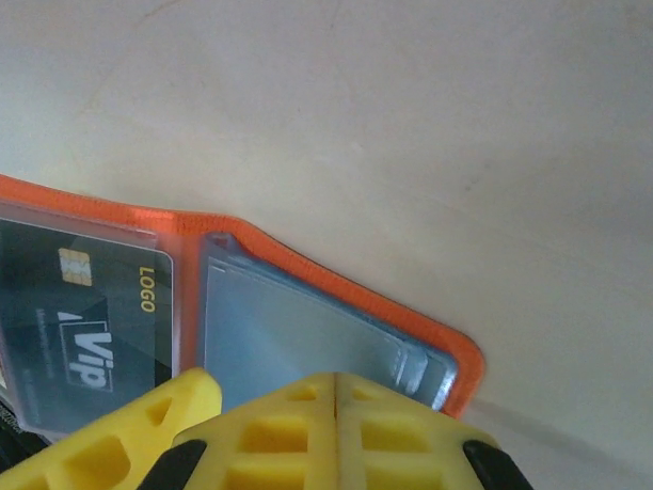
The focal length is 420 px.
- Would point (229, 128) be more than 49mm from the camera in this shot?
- yep
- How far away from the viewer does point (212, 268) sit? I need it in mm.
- about 114mm
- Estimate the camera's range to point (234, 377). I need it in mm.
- about 123mm
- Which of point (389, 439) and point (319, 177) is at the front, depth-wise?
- point (389, 439)
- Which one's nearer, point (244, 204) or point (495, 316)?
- point (495, 316)
